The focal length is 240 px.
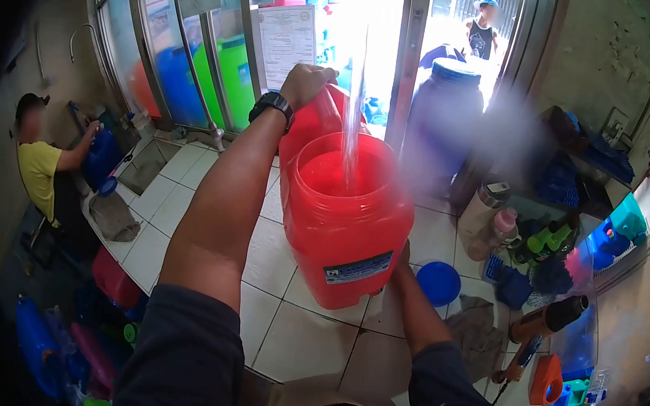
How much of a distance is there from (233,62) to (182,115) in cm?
43.3

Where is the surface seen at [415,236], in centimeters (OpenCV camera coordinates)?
(25.5, 9.8, 64.4)

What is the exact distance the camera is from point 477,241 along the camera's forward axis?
589mm

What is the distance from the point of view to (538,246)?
18.46 inches

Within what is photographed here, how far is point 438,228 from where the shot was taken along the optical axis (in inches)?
25.83

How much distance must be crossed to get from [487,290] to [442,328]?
0.259 metres

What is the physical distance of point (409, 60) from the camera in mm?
465

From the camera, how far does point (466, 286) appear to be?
1.744ft

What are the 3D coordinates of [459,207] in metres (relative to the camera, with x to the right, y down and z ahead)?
(0.422, 0.017, 0.675)

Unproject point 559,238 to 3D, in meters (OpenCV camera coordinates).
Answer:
(0.652, 0.115, 0.432)

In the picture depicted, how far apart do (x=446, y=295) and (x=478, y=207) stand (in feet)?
0.806

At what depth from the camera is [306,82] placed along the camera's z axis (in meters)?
0.338

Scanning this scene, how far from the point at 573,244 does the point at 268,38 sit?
3.573 feet

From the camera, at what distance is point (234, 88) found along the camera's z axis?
31.15 inches

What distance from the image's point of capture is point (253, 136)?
264 millimetres

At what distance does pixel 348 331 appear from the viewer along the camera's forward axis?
1.657ft

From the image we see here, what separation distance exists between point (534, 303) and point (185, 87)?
1537mm
